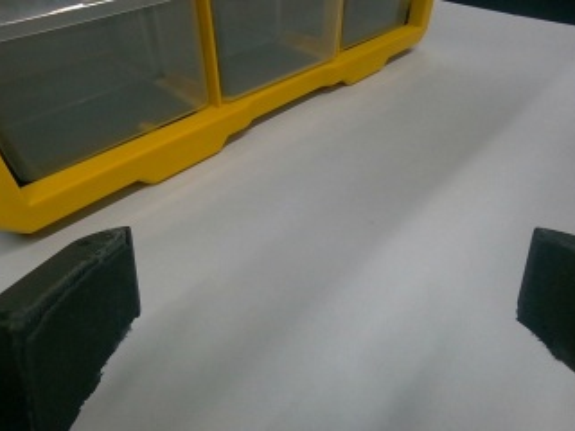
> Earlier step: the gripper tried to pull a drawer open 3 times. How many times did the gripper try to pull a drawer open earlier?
3 times
> how far away is the spot at pixel [505, 74] from the bottom-row drawers located at [81, 92]
0.350 meters.
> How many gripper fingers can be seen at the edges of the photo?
Two gripper fingers can be seen.
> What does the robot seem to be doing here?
Approaching a drawer organizer
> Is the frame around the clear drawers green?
No, the frame around the clear drawers is yellow.
> Who is nearer to the camera, the spot at pixel [159, 155] or the bottom-row drawers located at [81, 92]?
The bottom-row drawers located at [81, 92].
